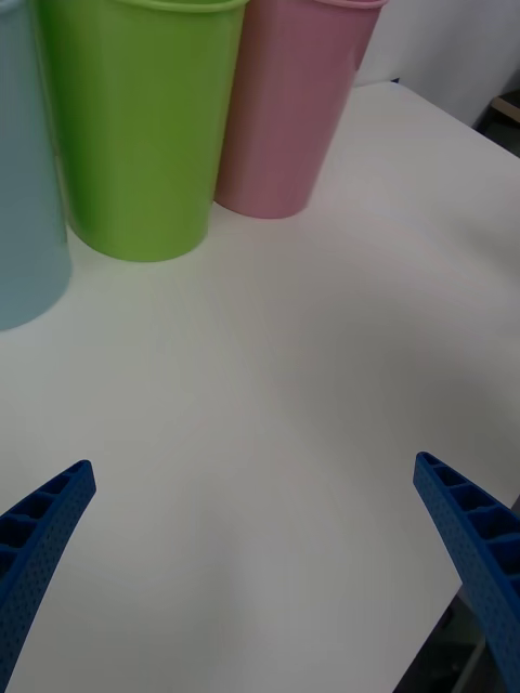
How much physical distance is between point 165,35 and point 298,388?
26.6 cm

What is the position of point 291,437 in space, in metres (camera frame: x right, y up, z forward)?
(0.026, -0.069, 0.331)

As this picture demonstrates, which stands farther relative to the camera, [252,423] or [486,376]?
[486,376]

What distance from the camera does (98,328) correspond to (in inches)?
14.27

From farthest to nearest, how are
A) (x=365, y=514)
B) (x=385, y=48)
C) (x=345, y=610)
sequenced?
(x=385, y=48)
(x=365, y=514)
(x=345, y=610)

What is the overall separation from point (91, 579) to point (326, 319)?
28.7cm

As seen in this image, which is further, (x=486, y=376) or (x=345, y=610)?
(x=486, y=376)

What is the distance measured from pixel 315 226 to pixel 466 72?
79.5cm

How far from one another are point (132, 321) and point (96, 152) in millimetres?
137

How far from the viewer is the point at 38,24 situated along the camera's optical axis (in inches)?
10.92

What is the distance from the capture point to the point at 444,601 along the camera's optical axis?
0.893 ft

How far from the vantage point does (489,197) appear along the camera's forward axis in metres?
0.632

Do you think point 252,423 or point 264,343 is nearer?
point 252,423

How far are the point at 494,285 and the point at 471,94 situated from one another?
83.6cm

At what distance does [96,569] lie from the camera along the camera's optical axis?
0.256 meters

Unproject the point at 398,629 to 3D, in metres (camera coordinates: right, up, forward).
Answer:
(0.085, -0.172, 0.258)

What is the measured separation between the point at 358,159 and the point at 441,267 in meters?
0.226

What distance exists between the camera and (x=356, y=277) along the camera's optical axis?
0.462 m

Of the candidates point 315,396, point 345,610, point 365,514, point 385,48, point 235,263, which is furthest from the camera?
point 385,48

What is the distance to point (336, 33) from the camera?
346 millimetres

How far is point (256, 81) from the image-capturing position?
1.227ft

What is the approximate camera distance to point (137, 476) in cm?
29.4

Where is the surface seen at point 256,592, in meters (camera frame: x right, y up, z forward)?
(-0.001, -0.150, 0.260)
